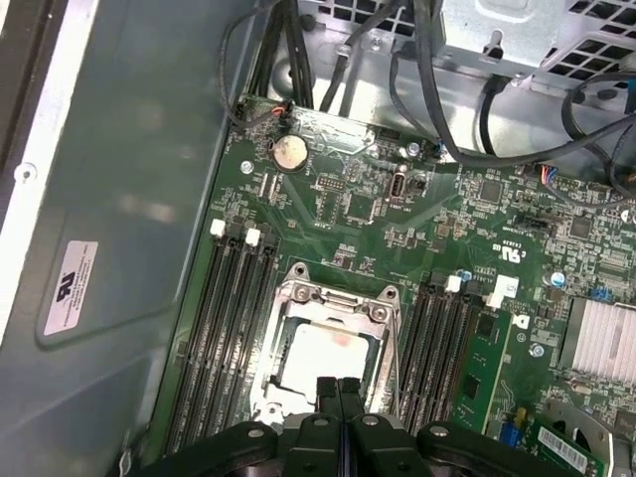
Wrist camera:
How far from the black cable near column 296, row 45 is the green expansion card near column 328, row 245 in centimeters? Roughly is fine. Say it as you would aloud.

Thirteen centimetres.

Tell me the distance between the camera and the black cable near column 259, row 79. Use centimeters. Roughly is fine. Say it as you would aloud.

Twenty-five centimetres.

